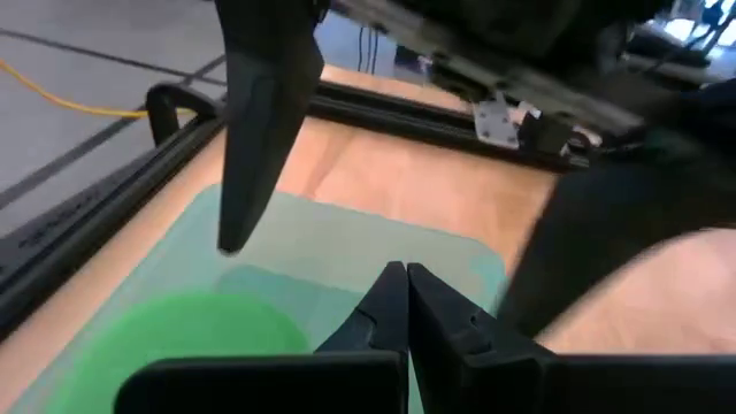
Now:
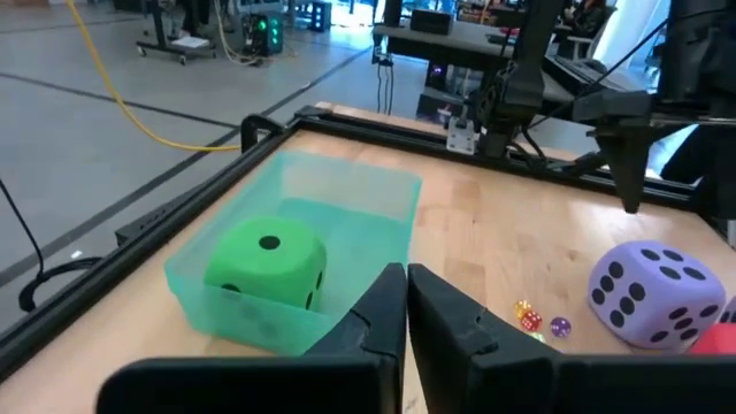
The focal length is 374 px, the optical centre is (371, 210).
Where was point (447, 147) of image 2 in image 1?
[479, 137]
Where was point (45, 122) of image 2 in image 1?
out of view
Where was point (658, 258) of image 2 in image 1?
out of view
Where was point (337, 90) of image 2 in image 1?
hidden
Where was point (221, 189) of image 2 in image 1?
[81, 253]
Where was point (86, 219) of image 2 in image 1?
out of view
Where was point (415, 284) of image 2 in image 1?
on the gripper
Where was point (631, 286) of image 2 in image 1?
out of view
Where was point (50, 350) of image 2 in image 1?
out of view
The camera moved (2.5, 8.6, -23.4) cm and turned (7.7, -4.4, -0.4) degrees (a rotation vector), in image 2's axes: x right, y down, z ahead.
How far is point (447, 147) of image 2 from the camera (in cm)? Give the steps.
Match in image 1: (479, 137)
Lens distortion: small
With the camera's turn undone = (479, 137) rotated by (-7.7, 4.4, 0.4) degrees = (509, 188)
Parallax in x = 509 − 447 = 62 px
Pixels from centre = 509 − 371 = 138 px
Depth = (focal length × move right − pixels from centre × move ahead) ÷ parallax = (374 × 2.5 − 138 × (-23.4)) ÷ 62 = (935 − (-3229.2)) ÷ 62 = 4164.2 ÷ 62 = 67.2 cm
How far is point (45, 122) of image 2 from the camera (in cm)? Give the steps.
Match in image 1: out of view, so can't triangulate
Depth by eye ≈ 236.9 cm
